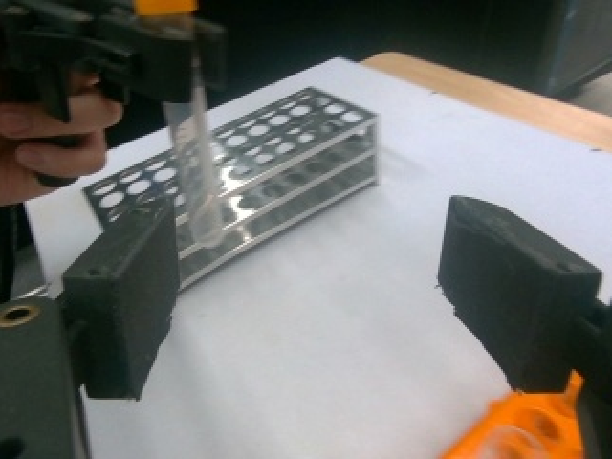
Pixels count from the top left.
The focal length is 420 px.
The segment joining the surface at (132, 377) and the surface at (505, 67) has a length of 1629 millimeters.
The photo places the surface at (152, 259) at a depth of 81 millimeters.
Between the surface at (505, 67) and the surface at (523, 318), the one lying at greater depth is the surface at (505, 67).
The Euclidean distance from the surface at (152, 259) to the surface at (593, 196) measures 396 millimeters.
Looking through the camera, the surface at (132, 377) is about 71 millimeters away.
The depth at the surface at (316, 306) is 314 millimeters.
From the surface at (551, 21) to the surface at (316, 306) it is 1460 millimeters.
